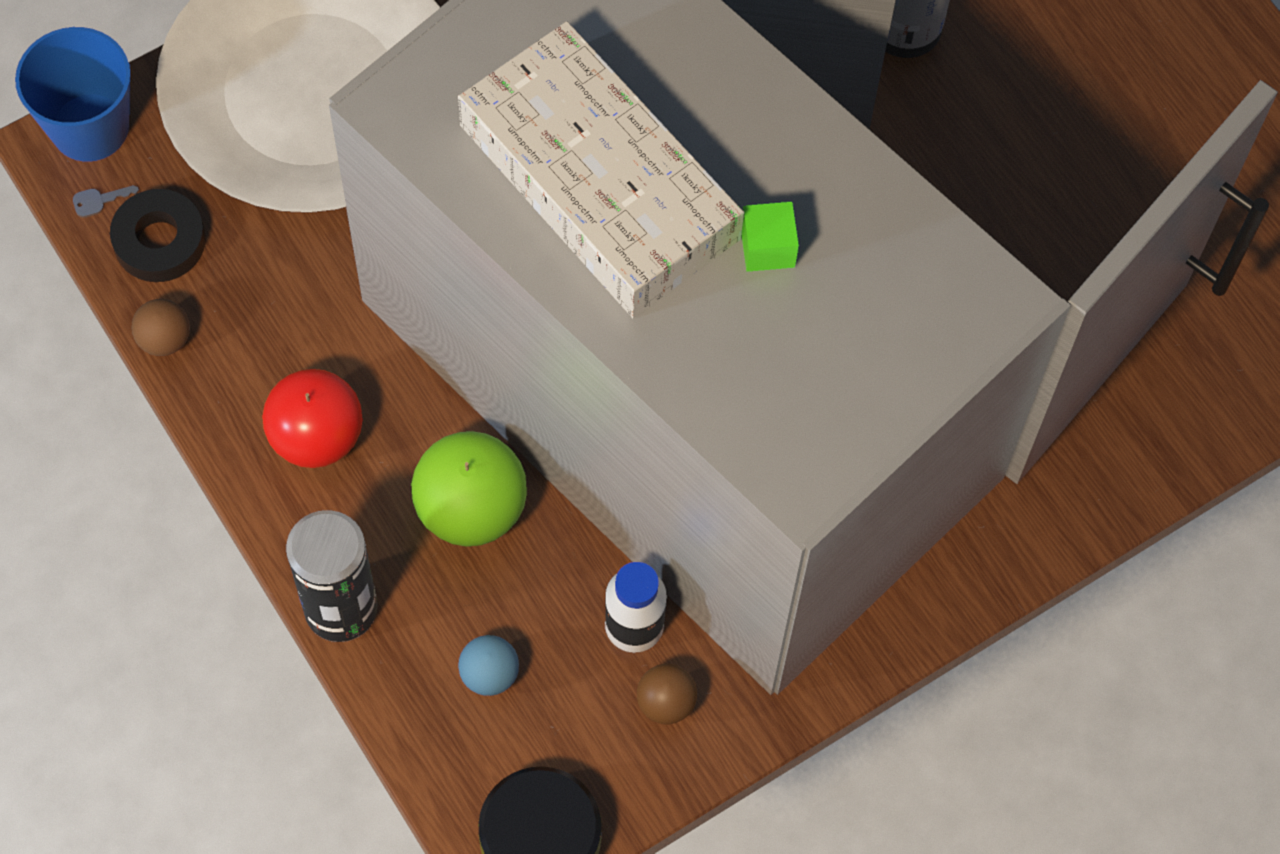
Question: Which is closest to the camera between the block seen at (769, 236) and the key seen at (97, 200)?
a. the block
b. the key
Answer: a

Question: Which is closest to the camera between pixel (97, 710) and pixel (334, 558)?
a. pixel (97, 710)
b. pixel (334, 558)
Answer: b

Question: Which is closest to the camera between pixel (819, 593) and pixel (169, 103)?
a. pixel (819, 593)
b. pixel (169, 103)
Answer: a

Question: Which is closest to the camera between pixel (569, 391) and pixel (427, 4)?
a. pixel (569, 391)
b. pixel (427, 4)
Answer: a

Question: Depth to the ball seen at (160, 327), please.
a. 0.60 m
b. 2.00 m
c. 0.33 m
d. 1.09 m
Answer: b

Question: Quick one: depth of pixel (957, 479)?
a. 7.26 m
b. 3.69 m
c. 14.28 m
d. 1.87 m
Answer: d

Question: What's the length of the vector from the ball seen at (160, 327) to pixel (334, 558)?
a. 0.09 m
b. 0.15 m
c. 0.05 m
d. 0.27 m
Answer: d

